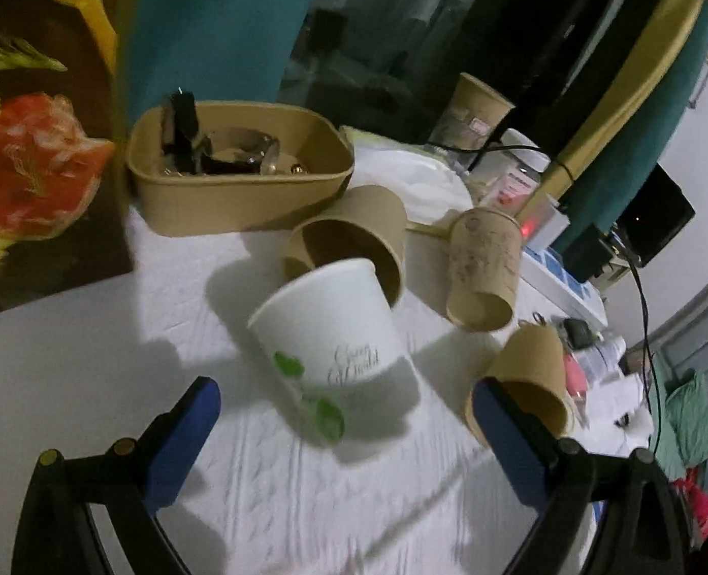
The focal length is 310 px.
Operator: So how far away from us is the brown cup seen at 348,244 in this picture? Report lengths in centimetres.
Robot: 21.6 cm
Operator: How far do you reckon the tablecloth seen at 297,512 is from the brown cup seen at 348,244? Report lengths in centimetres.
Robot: 17.1 cm
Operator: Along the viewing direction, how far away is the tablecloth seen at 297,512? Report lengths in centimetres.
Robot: 12.8 cm
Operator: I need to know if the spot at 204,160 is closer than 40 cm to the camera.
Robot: yes
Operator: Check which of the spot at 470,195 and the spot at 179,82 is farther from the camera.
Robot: the spot at 470,195
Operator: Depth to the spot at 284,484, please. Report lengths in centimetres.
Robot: 13.6 cm
